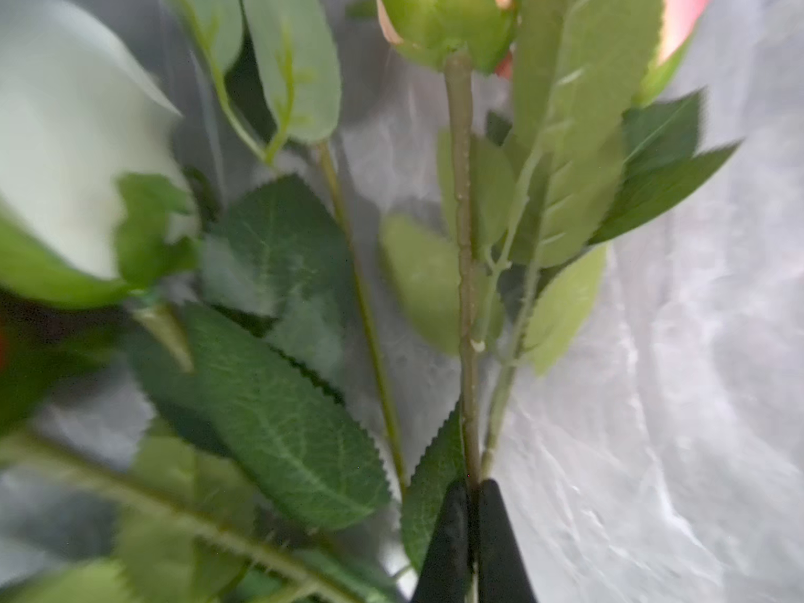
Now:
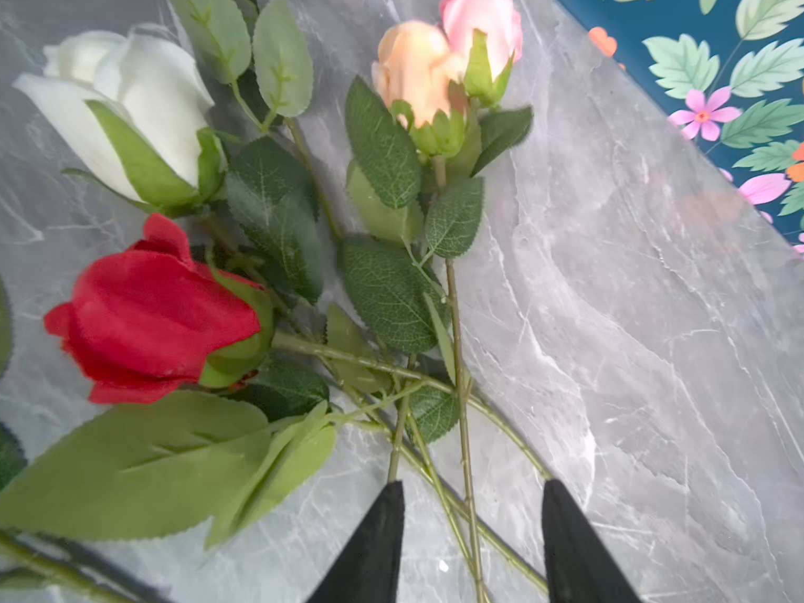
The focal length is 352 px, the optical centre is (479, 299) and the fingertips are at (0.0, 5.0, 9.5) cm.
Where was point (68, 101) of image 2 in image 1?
out of view
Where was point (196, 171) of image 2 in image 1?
[110, 252]
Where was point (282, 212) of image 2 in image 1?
[291, 323]
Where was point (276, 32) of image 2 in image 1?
out of view
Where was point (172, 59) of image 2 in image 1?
[79, 32]
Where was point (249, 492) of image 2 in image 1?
out of view
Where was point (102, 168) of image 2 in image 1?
out of view
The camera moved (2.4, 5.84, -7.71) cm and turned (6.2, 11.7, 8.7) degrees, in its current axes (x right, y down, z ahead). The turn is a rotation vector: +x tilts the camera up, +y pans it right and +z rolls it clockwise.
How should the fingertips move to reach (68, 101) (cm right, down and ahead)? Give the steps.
Same point in image 1: out of view, so can't triangulate
Depth by eye ≈ 12.0 cm
Right of the camera ≈ -14.1 cm
Down from the camera ≈ -6.4 cm
Offset = (right, down, depth) - fingertips = (-14.1, -6.4, 12.0) - (0.0, 5.0, 9.5) = (-14.1, -11.4, 2.5) cm
Between the fingers? no
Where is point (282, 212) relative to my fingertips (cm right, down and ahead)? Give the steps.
Same point in image 1: (291, 323)
Lens distortion: small
With the camera's turn undone = (291, 323) rotated by (-6.2, -11.7, -8.7) degrees = (191, 407)
Disparity in y = 407 - 212 = 195 px
Pixels from centre = 407 - 299 = 108 px
Depth = (focal length * move down - pixels from centre * move ahead) / disparity = (352 * 5.84 - 108 * (-7.71)) / 195 = (2055.68 - (-832.68)) / 195 = 2888.36 / 195 = 14.8 cm
Right of the camera ≈ -8.3 cm
Down from the camera ≈ -3.4 cm
Offset = (right, down, depth) - fingertips = (-8.3, -3.4, 14.8) - (0.0, 5.0, 9.5) = (-8.3, -8.4, 5.3) cm
Between the fingers? no
